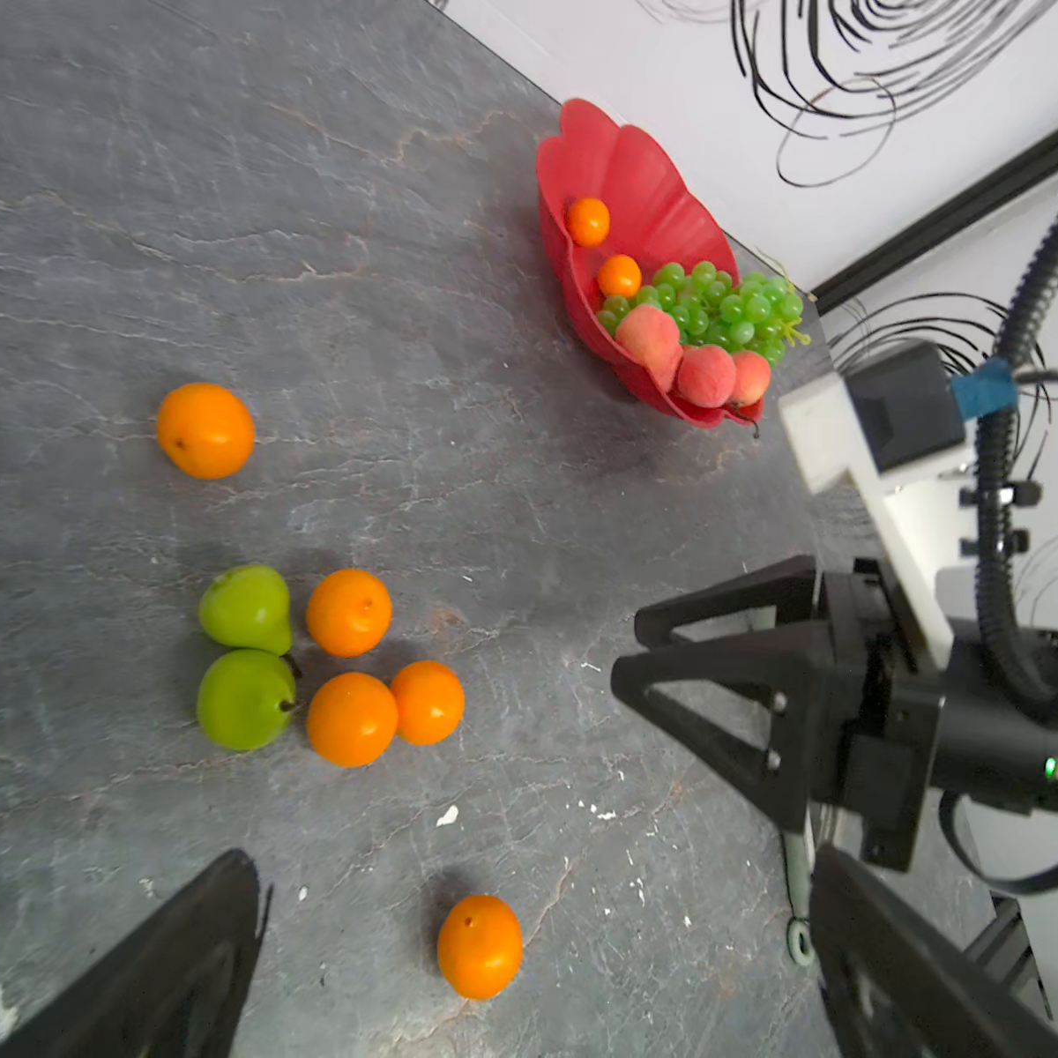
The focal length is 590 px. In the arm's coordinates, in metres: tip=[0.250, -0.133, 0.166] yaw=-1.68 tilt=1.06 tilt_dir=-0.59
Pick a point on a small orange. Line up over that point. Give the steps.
Small orange: pixel (480, 942)
Going straight down, the gripper lands at: (239, 848)
Offset right in the image ≈ 0.085 m
Offset up in the image ≈ -0.032 m
Image right, in the arm's axes = (cos(yaw), sin(yaw)) = (cos(-1.68), sin(-1.68)) = (-0.109, -0.994)
Image up, in the arm's axes = (-sin(yaw), cos(yaw)) = (0.994, -0.109)
Move = offset right × image right + offset up × image up = 0.085 × (-0.109, -0.994) + (-0.032) × (0.994, -0.109) = (-0.041, -0.081) m
Target = tip + move = (0.250, -0.133) + (-0.041, -0.081) = (0.209, -0.214) m
Distance to move = √((-0.041)² + (-0.081)²) = 0.091 m
Lined up before the move (within 0.02 m)? 0.091 ≥ 0.02, so no
